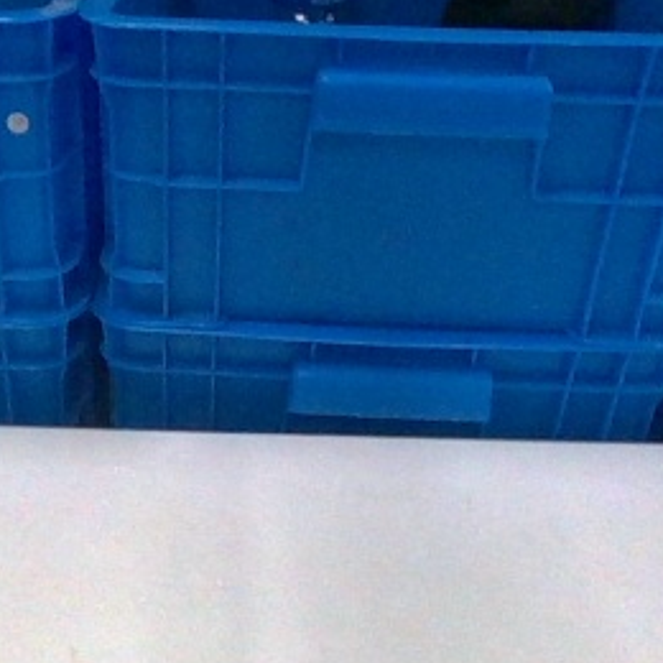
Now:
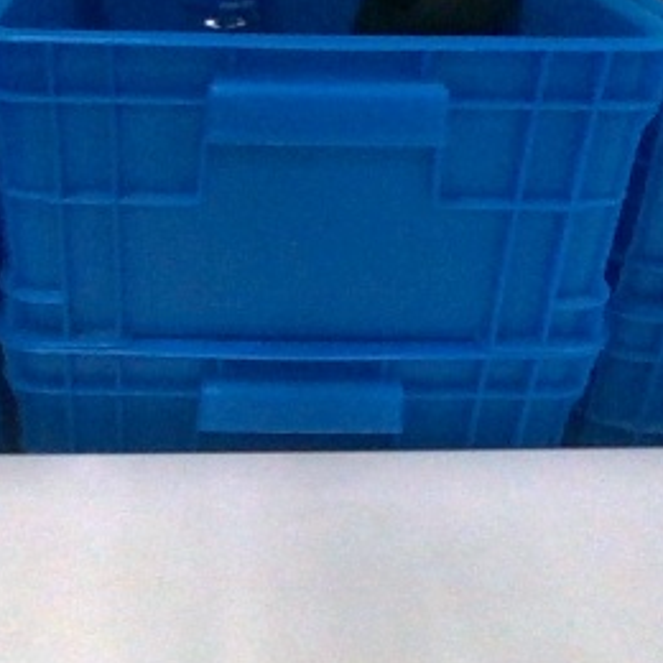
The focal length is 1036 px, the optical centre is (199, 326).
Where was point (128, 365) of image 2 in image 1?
[223, 347]
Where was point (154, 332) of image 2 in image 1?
[249, 315]
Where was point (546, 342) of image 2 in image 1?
[638, 337]
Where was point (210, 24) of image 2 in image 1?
[301, 18]
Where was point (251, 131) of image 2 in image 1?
[357, 120]
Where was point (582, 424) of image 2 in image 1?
out of view
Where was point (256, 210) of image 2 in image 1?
[356, 198]
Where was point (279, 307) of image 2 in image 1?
[373, 293]
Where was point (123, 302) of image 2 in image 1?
[222, 284]
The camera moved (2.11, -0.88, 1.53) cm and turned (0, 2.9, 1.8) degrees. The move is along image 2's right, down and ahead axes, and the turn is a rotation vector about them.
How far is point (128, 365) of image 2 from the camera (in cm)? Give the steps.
In image 1: (223, 347)
Lens distortion: small
Without the rotation = (223, 347) rotated by (0, -2.9, -1.8) degrees = (171, 347)
Parallax in x = 171 - 128 = 43 px
Pixels from centre = 171 - 199 = -28 px
Depth = (focal length * move right - pixels from centre * move ahead) / parallax = (1036 * 2.11 - (-28) * 1.53) / 43 = (2185.96 - (-42.84)) / 43 = 2228.8 / 43 = 51.8 cm
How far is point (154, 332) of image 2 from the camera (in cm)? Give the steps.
In image 1: (249, 315)
Lens distortion: small
Without the rotation = (249, 315) rotated by (0, -2.9, -1.8) degrees = (196, 314)
Parallax in x = 196 - 154 = 42 px
Pixels from centre = 196 - 199 = -3 px
Depth = (focal length * move right - pixels from centre * move ahead) / parallax = (1036 * 2.11 - (-3) * 1.53) / 42 = (2185.96 - (-4.59)) / 42 = 2190.55 / 42 = 52.2 cm
